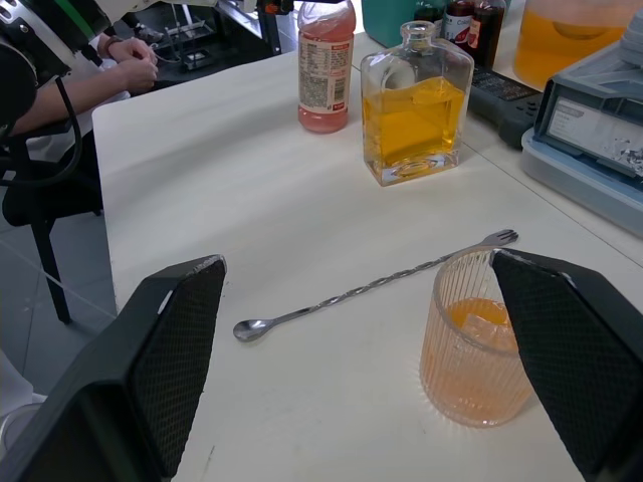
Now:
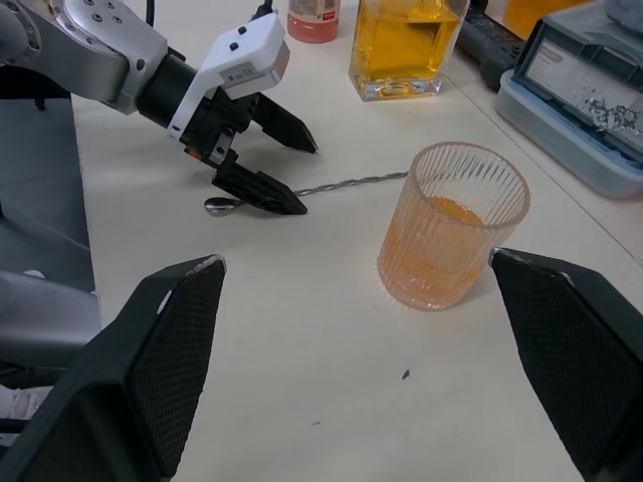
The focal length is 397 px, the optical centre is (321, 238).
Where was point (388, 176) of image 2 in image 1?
[419, 267]
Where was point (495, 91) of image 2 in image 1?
[519, 151]
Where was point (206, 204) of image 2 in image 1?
[235, 330]
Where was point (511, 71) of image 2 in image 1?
[532, 131]
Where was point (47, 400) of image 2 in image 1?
on the gripper
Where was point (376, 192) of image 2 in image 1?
[407, 287]
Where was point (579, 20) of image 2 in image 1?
[593, 72]
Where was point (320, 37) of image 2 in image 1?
[331, 126]
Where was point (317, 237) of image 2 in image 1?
[351, 350]
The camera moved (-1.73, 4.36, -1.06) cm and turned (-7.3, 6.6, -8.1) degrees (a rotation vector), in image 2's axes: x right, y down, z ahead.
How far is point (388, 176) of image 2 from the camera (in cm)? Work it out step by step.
Same point in image 1: (419, 267)
Lens distortion: small
Corrected for the turn = (419, 267) rotated by (7.3, -6.6, 8.1) degrees = (370, 226)
Parallax in y = 226 - 176 = 50 px
Pixels from centre = 226 - 238 = -12 px
Depth = (focal length * move down - pixels from centre * move ahead) / parallax = (397 * 4.36 - (-12) * (-1.06)) / 50 = (1730.92 - 12.72) / 50 = 1718.2 / 50 = 34.4 cm
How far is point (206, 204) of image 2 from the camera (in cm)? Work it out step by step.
Same point in image 1: (235, 330)
Lens distortion: small
Corrected for the turn = (235, 330) rotated by (7.3, -6.6, 8.1) degrees = (179, 264)
Parallax in y = 264 - 204 = 60 px
Pixels from centre = 264 - 238 = 26 px
Depth = (focal length * move down - pixels from centre * move ahead) / parallax = (397 * 4.36 - 26 * (-1.06)) / 60 = (1730.92 - (-27.56)) / 60 = 1758.48 / 60 = 29.3 cm
